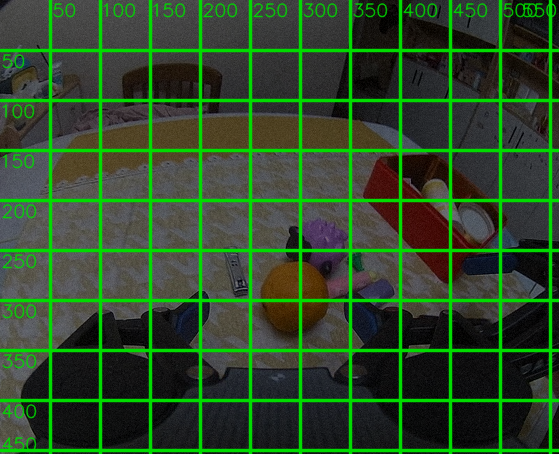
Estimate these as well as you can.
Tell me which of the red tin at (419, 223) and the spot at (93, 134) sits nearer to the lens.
the red tin at (419, 223)
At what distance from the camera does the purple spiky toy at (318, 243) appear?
22.8 cm
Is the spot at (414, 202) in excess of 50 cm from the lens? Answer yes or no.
no
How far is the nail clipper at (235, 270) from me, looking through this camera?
23.8 cm
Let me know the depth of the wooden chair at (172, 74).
85.0 cm
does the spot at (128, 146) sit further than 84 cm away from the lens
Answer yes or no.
no
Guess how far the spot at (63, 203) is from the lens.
26.6 cm
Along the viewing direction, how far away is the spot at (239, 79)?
105.2 cm
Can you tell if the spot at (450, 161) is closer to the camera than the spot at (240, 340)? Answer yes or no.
no
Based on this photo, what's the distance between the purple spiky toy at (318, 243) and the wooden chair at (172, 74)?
100.7 cm
